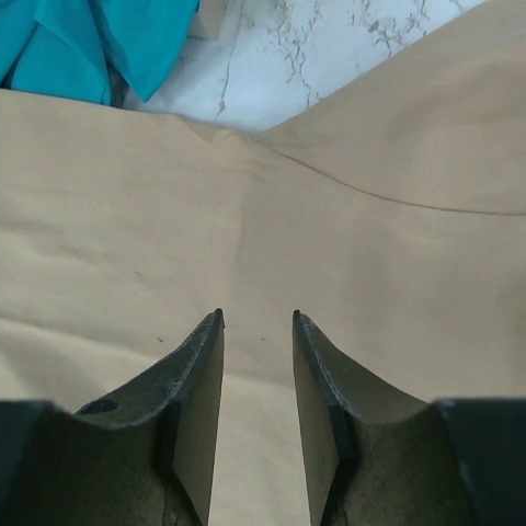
(1) Pick whichever of the teal cloth at 59,48 and the tan cloth at 430,213 is closer to the fingertips. Use a full sentence.
Solution: Between the tan cloth at 430,213 and the teal cloth at 59,48, the end-of-arm tool is nearest to the tan cloth.
